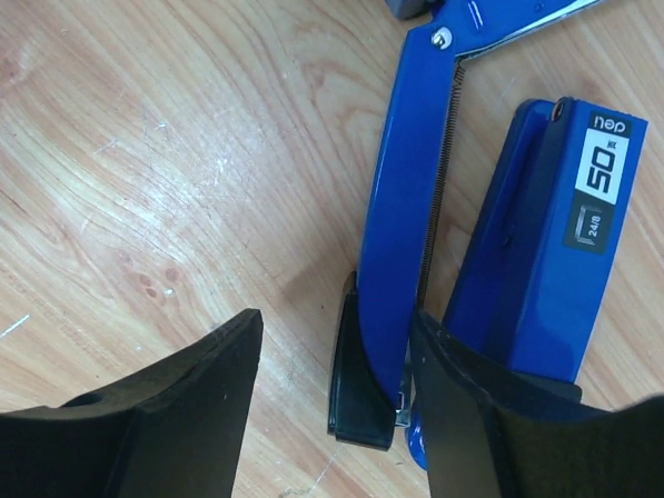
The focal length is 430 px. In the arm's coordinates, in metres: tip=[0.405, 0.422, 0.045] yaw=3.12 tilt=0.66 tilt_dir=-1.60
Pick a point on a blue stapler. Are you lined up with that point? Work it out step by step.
Blue stapler: at (525, 302)
Going straight down, the gripper lands at: (334, 320)
Error right in the picture ≈ 0.057 m
Error up in the picture ≈ 0.013 m
Picture right, in the arm's axes = (cos(yaw), sin(yaw)) = (cos(3.12), sin(3.12)) = (-1.000, 0.022)
Picture up, in the arm's axes = (-sin(yaw), cos(yaw)) = (-0.022, -1.000)
Move = error right · picture right + error up · picture up = 0.057 · (-1.000, 0.022) + 0.013 · (-0.022, -1.000) = (-0.057, -0.012) m
New position = tip + move = (0.405, 0.422) + (-0.057, -0.012) = (0.348, 0.410) m
Distance to move = √((-0.057)² + (-0.012)²) = 0.058 m
Lined up (within 0.02 m)? 0.058 ≥ 0.02, so no
